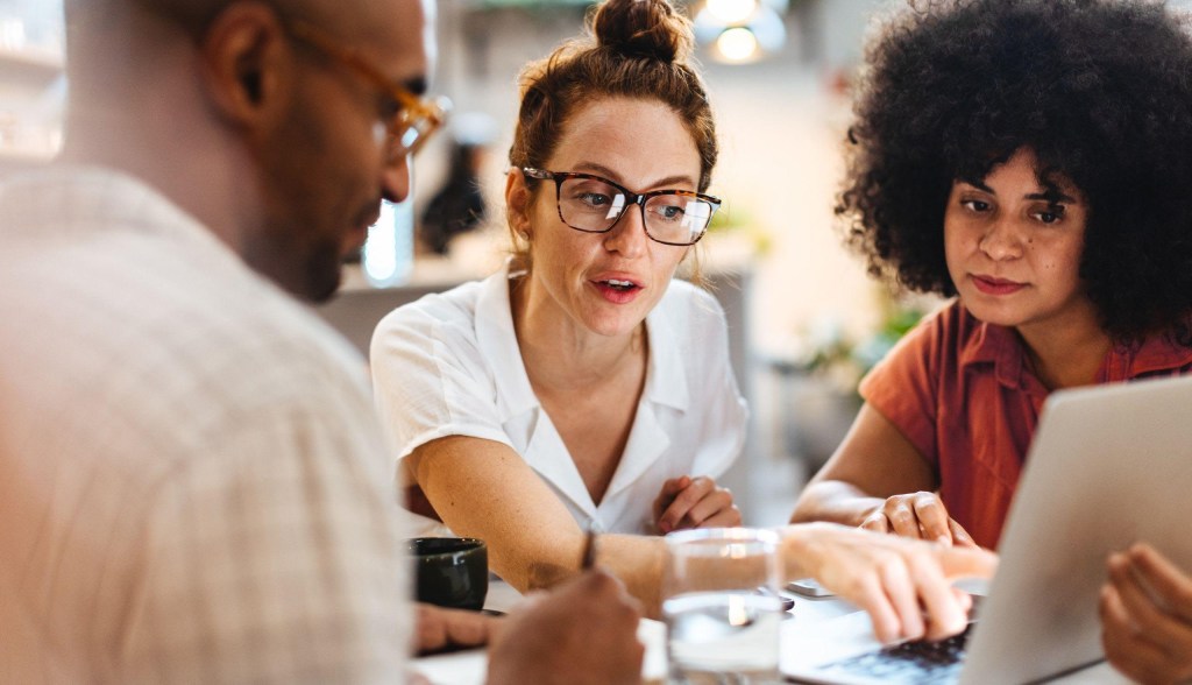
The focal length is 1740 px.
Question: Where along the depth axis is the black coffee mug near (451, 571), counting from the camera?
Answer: 3.8 feet

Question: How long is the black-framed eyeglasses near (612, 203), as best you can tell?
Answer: 0.5 feet

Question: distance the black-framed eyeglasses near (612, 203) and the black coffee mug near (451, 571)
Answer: 1.4 feet

